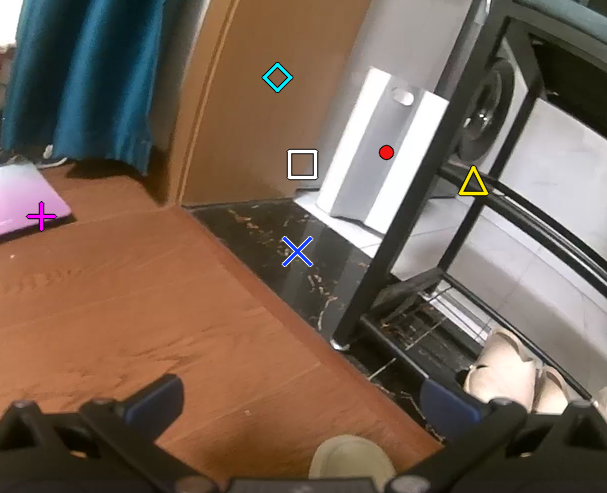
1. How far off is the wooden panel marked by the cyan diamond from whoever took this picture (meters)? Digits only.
0.599
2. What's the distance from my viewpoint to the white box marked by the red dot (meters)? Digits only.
0.748
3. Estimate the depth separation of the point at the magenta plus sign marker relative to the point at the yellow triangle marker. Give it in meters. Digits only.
0.107
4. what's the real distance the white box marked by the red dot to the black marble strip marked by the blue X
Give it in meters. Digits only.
0.303
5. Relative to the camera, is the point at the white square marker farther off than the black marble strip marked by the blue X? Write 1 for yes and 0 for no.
1
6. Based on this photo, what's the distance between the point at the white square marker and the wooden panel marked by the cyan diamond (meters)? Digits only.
0.219
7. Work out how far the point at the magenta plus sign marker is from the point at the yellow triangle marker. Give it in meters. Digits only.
0.555
